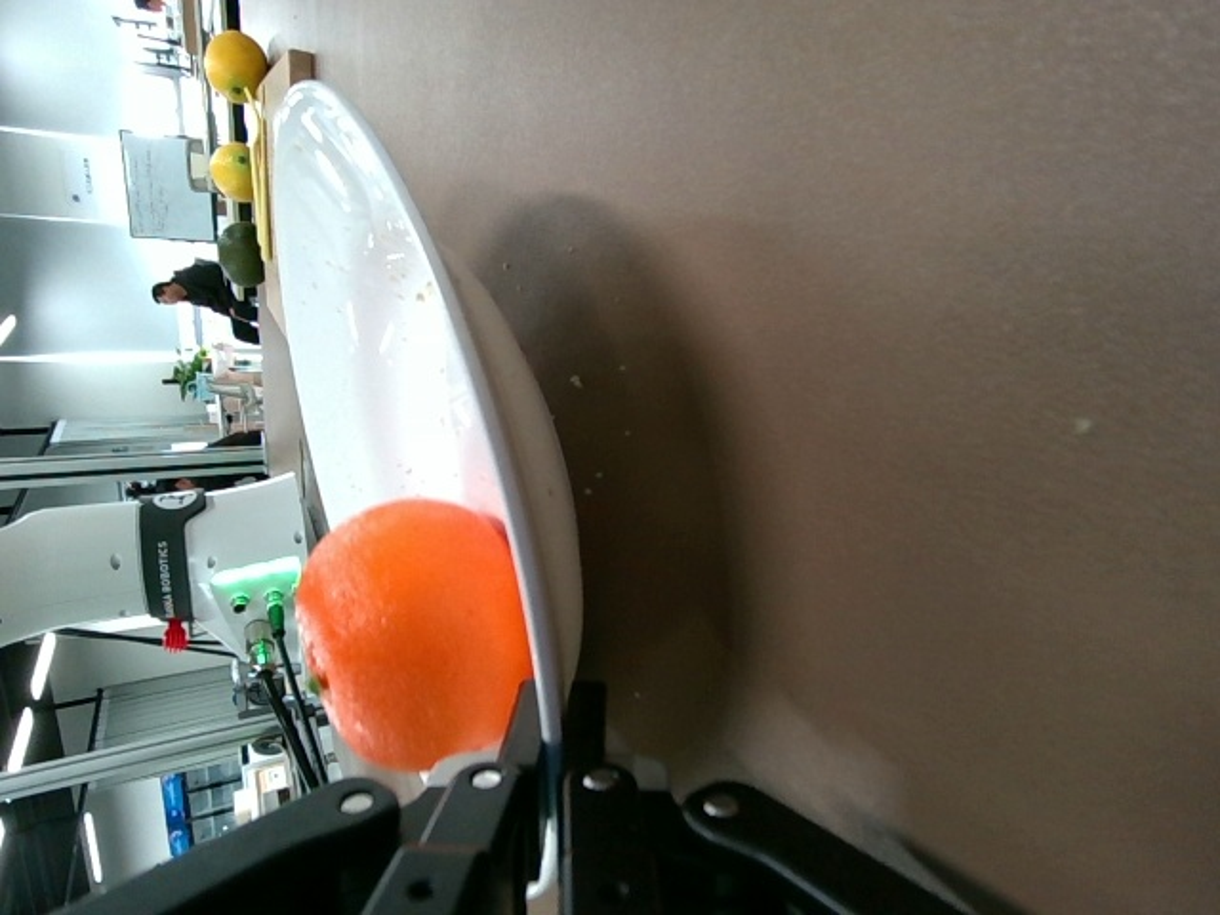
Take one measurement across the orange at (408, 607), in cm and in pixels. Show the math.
Actual size ≈ 6.4 cm
Endpoints: (388, 504), (439, 760)
Size in pixels = sqrt((439 - 388)^2 + (760 - 504)^2) = 261 px
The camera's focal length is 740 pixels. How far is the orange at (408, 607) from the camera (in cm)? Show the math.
Distance = focal length * actual size / size in pixels = 740 * 6.4 / 261 = 18.1 cm
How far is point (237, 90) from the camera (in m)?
0.80
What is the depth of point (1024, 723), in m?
0.09
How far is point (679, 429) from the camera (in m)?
0.15
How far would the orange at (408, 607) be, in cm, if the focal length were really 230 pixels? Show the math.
Distance = focal length * actual size / size in pixels = 230 * 6.4 / 261 = 5.6 cm
